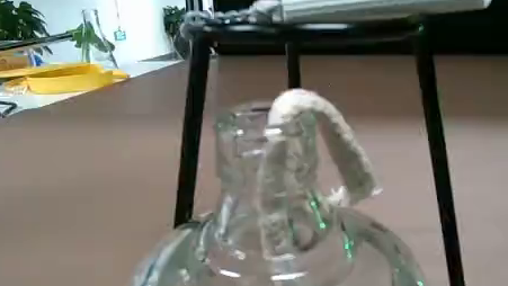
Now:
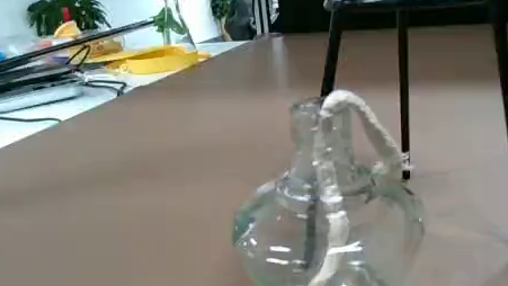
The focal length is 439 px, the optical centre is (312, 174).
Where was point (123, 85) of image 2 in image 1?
[12, 106]
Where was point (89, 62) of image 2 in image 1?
out of view
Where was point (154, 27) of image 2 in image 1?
[72, 42]
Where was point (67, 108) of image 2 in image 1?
out of view
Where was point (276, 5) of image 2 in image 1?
hidden
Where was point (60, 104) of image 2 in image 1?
out of view
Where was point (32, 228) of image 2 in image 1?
out of view
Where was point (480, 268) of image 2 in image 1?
out of view
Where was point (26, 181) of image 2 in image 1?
out of view
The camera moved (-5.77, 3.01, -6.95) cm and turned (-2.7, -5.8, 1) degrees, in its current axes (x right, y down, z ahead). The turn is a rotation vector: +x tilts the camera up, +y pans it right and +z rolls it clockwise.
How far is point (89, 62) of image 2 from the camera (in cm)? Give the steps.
Same point in image 1: out of view, so can't triangulate
Estimated depth ≈ 94.0 cm
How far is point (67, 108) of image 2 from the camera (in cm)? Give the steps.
Same point in image 1: out of view, so can't triangulate
Estimated depth ≈ 63.8 cm
